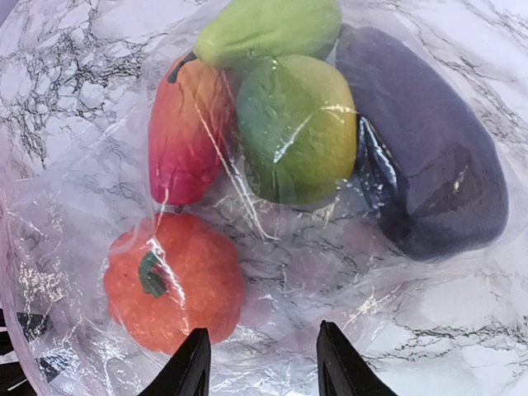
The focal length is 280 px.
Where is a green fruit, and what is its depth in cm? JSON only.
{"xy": [295, 110], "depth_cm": 10.7}
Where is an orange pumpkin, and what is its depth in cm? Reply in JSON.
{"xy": [173, 280], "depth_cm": 12.7}
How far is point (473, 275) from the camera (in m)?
0.146
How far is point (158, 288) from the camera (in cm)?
12.8
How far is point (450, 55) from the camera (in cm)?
16.9
